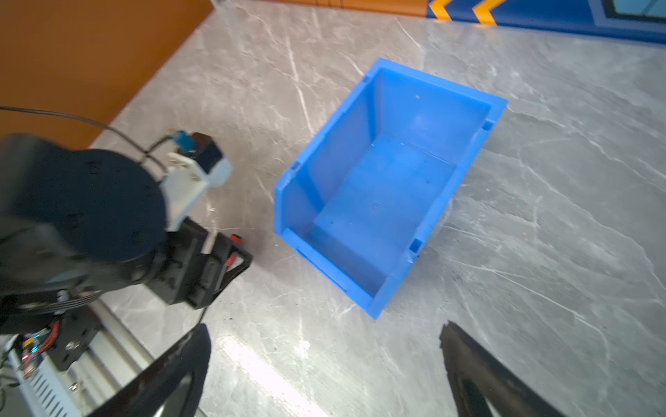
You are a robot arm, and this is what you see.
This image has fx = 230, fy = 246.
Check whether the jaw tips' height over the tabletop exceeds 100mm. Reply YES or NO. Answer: YES
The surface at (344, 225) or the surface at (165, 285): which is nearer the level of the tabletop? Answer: surface at (344, 225)
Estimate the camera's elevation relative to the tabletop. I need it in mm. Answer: 313
